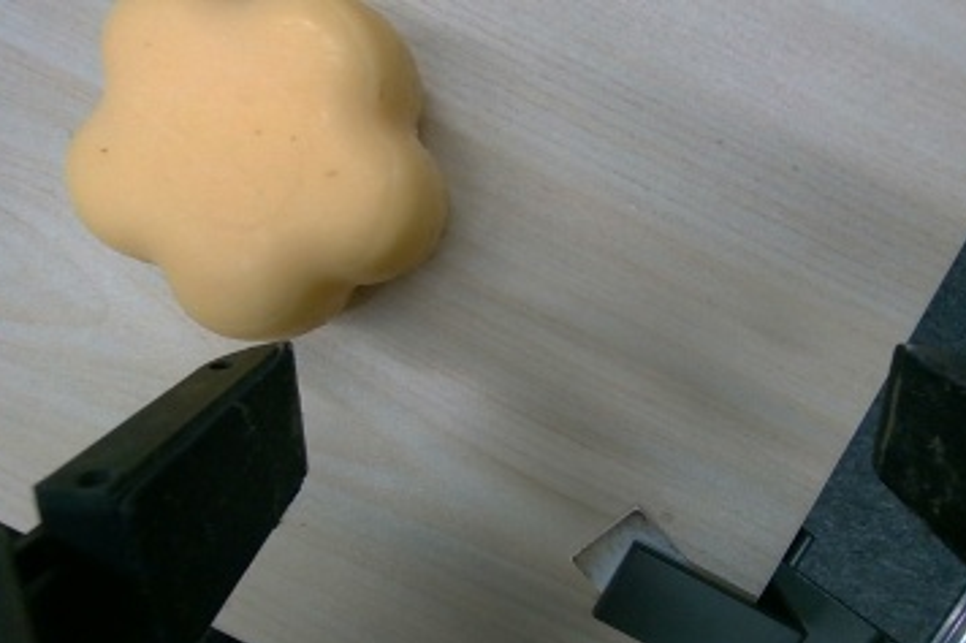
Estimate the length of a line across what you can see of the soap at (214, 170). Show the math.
Physical span ≈ 6.7 cm
Edges: (66, 170), (438, 170)
Span in the image = 438 − 66 = 372 px
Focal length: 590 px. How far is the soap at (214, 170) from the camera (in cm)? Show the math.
Distance = focal length × physical span ÷ span in the image = 590 × 6.7 ÷ 372 = 10.6 cm
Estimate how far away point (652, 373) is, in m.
0.14
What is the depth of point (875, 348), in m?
0.13
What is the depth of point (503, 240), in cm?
13.5
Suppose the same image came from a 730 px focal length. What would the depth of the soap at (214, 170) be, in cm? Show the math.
Distance = focal length × physical span ÷ span in the image = 730 × 6.7 ÷ 372 = 13.1 cm
